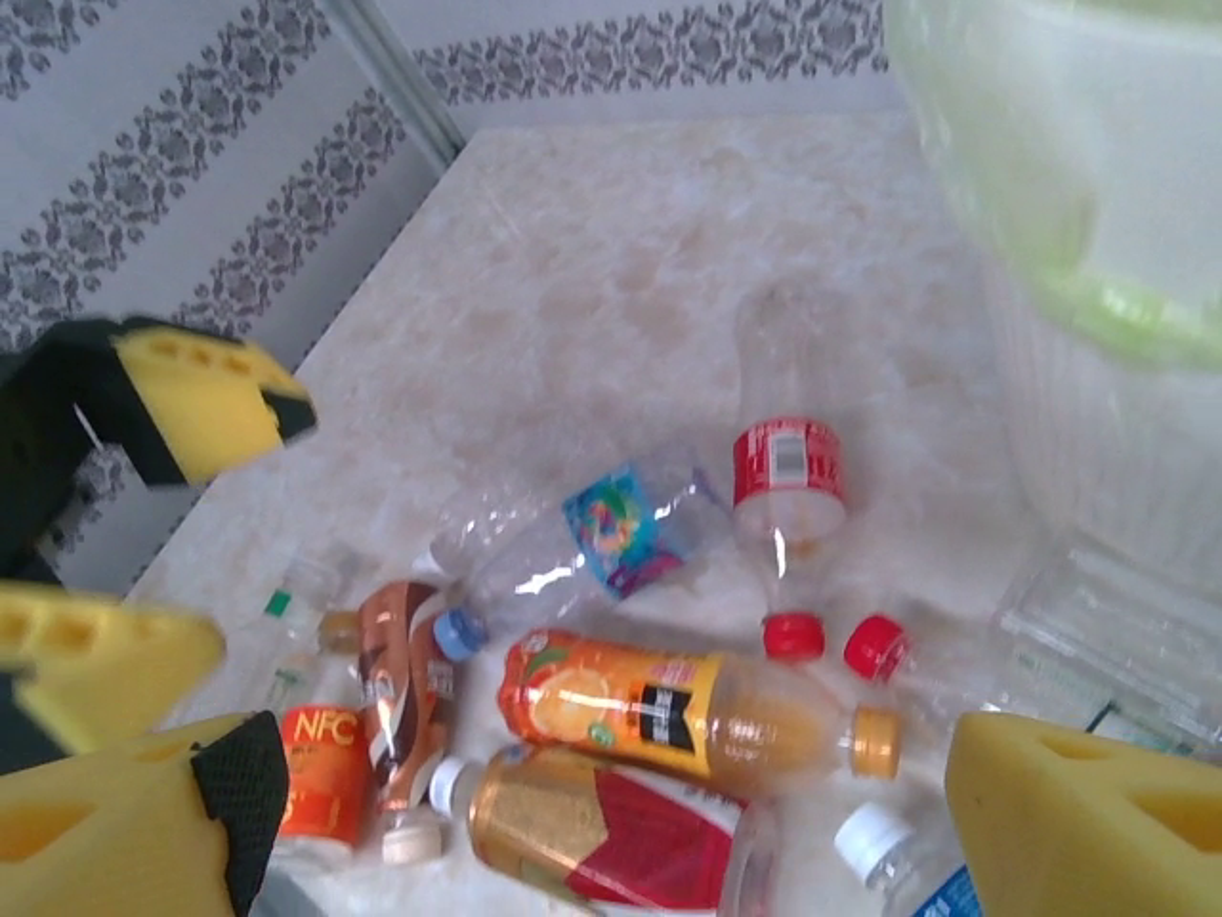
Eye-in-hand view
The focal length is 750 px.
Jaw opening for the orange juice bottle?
5.7 cm

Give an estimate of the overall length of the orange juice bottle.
19.9 cm

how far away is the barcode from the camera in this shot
40.8 cm

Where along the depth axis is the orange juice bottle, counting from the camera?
34.8 cm

